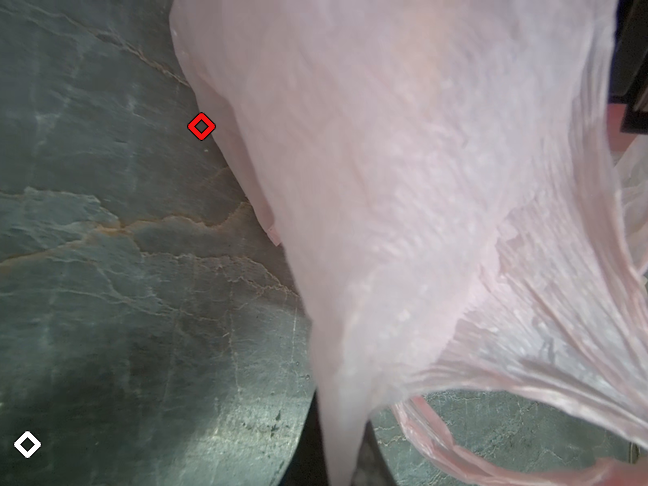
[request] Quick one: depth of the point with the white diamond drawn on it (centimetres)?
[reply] ~9.4 centimeters
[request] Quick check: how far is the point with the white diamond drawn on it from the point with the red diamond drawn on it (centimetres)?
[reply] ~11.9 centimeters
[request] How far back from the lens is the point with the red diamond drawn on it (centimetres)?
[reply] ~12.5 centimeters
